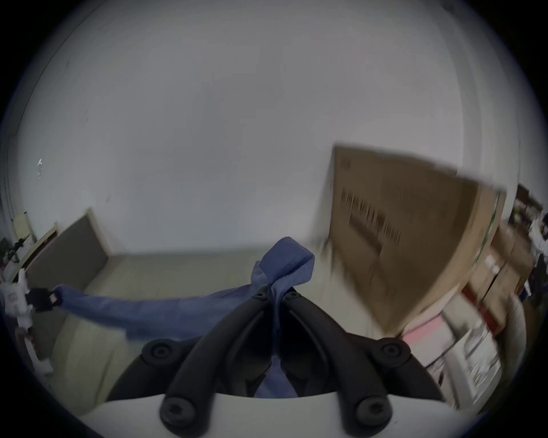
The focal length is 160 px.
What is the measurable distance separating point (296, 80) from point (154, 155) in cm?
68.6

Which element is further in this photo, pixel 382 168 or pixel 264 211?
pixel 264 211

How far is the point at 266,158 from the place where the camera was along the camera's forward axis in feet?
2.093

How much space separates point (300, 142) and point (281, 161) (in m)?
0.113

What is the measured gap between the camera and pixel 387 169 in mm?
342

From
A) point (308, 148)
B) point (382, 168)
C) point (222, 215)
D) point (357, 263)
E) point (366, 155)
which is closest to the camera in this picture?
point (382, 168)

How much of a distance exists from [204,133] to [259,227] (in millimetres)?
496

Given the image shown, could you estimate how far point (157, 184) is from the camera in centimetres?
62.5

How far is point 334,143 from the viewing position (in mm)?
628

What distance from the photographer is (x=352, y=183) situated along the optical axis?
540 mm

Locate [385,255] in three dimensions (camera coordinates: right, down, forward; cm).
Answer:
(31.3, 10.3, 37.9)

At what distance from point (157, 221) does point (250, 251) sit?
51.9cm

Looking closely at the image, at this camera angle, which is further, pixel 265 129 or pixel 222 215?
pixel 222 215

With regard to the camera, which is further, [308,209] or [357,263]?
[308,209]

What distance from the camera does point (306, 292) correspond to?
0.522m

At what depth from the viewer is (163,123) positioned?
50.7 cm

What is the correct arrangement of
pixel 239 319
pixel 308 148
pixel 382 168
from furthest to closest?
pixel 308 148 → pixel 382 168 → pixel 239 319

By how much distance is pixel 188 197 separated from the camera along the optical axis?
677 mm

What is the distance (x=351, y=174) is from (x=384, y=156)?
0.193 metres

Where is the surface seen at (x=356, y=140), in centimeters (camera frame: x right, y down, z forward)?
(37.9, -36.2, 62.4)

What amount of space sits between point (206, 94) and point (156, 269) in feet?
2.739

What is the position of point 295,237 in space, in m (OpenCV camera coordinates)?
(0.112, 0.095, 0.832)

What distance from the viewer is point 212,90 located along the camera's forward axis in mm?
481
